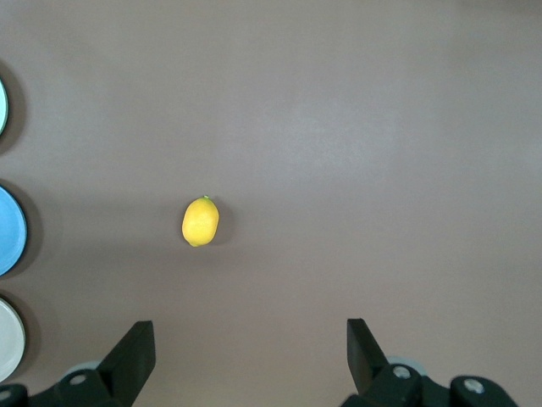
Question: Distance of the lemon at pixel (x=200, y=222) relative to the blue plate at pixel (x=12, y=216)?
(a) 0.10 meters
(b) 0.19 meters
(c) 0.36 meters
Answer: c

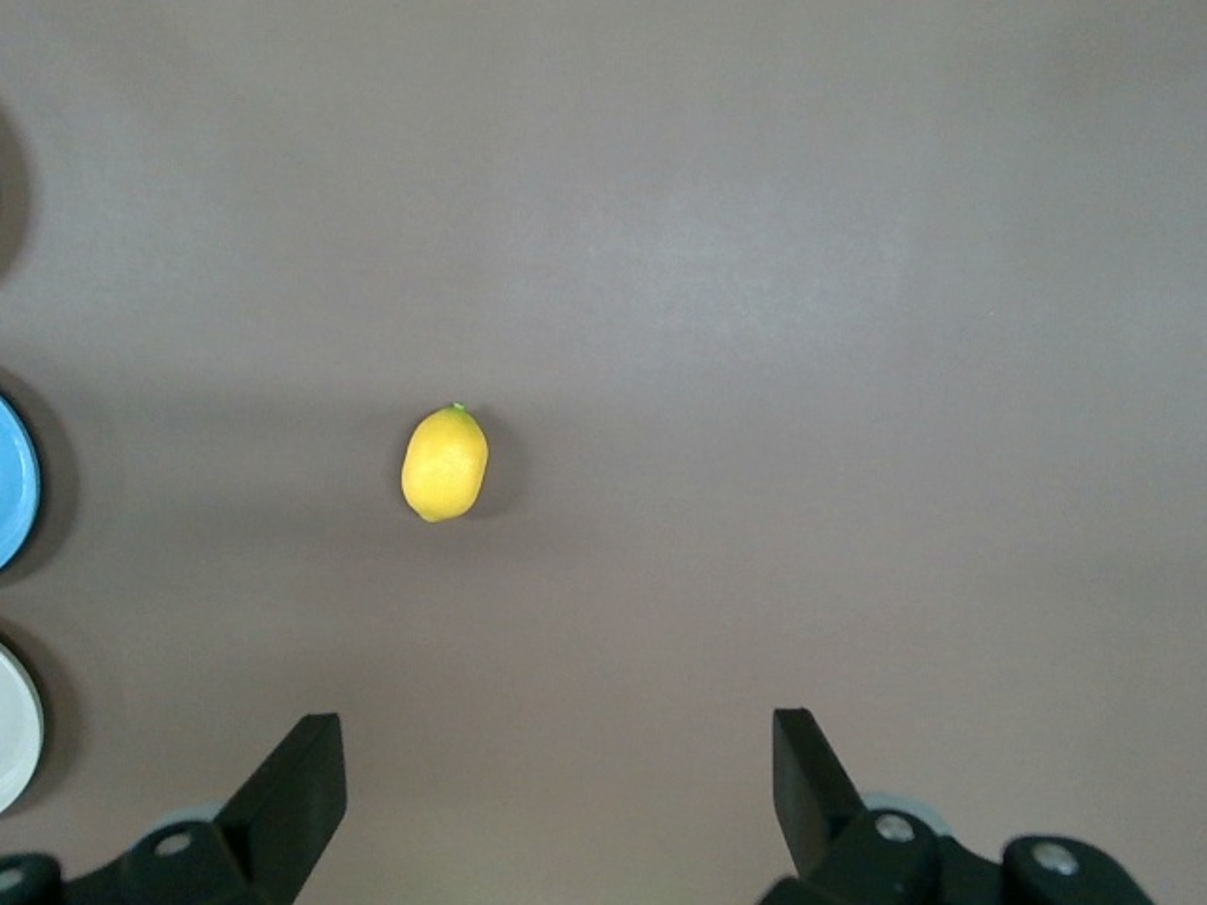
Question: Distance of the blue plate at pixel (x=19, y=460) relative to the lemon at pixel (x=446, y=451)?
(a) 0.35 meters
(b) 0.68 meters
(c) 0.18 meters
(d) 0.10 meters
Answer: a

